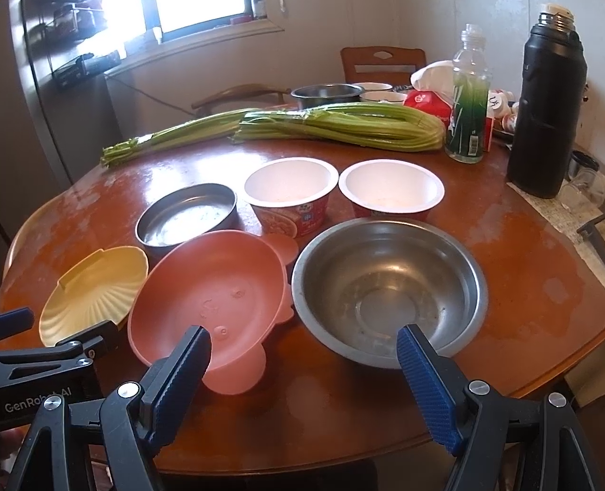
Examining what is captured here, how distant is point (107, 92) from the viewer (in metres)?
1.056

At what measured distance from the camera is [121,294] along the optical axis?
0.258 m

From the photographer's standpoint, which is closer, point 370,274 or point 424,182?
point 370,274

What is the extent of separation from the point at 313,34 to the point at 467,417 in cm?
151.1

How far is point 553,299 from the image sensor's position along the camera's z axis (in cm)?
19.9

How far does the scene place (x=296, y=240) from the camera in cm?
29.2

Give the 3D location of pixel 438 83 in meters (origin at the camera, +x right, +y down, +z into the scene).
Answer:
(0.248, -0.300, 0.435)

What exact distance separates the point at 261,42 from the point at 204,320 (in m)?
1.365

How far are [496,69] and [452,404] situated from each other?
1126mm

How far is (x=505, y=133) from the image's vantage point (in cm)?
43.5

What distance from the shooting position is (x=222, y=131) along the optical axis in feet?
1.893

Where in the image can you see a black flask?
(546,113)

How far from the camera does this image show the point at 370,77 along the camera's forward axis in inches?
43.94

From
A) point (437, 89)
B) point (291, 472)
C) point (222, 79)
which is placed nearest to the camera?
point (291, 472)

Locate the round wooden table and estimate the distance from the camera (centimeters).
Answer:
(526, 287), 21.6 centimeters

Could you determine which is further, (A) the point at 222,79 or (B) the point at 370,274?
(A) the point at 222,79

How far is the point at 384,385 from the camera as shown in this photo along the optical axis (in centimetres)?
17.6

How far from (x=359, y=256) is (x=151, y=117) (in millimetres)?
1456

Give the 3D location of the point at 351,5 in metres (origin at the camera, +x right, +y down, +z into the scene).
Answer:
(0.230, -1.160, 1.046)
